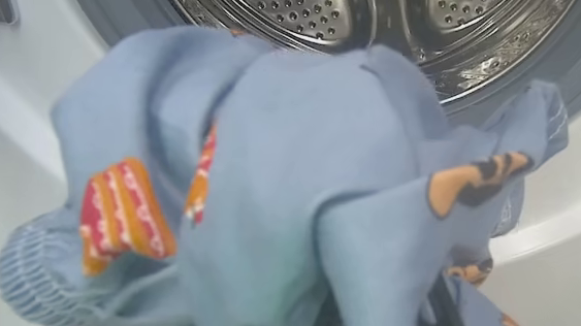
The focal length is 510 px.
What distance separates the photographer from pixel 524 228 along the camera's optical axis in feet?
1.118

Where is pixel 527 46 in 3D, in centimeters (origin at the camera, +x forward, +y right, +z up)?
(28.9, 14.2, 7.0)

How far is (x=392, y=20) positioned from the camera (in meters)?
0.324

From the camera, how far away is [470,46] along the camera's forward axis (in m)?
0.307

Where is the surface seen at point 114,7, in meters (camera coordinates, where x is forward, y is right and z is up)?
(0.278, -0.085, 0.077)

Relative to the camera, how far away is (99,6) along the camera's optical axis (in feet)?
0.908

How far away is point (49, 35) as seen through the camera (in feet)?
0.956

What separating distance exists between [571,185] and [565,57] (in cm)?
9.3

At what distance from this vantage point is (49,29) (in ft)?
0.948

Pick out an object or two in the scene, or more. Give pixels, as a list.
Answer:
- held garment (279,200)

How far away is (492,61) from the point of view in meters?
0.302

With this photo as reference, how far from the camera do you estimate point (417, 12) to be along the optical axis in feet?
1.043
